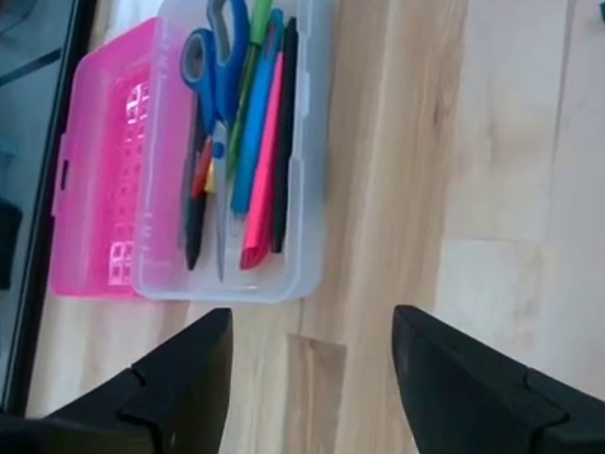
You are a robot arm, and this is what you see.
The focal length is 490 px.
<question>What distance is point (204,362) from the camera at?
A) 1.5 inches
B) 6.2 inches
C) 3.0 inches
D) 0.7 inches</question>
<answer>C) 3.0 inches</answer>
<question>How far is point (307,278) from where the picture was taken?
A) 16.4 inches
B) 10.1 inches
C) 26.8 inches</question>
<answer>B) 10.1 inches</answer>
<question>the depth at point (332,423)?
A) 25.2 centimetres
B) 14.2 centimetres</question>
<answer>A) 25.2 centimetres</answer>
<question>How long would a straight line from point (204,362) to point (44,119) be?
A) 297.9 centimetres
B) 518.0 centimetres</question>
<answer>A) 297.9 centimetres</answer>
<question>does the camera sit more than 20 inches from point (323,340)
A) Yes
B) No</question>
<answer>B) No</answer>
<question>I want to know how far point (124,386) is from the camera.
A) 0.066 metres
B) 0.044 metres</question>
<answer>A) 0.066 metres</answer>
